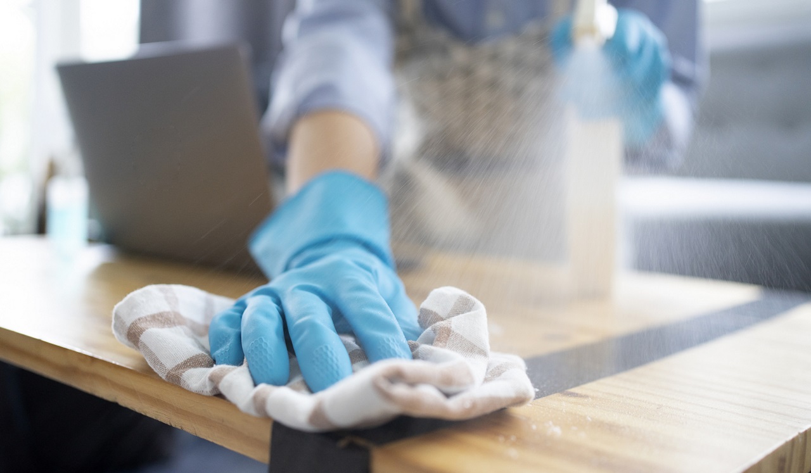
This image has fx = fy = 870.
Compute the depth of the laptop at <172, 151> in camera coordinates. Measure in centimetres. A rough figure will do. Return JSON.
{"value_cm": 82}
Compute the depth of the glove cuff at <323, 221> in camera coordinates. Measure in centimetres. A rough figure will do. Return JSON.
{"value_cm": 70}
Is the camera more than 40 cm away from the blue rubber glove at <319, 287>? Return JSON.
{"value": true}
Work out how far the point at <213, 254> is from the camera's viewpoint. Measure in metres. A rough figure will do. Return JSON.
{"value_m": 0.92}
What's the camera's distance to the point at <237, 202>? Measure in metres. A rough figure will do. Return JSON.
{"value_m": 0.87}
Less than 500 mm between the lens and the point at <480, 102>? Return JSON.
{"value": false}
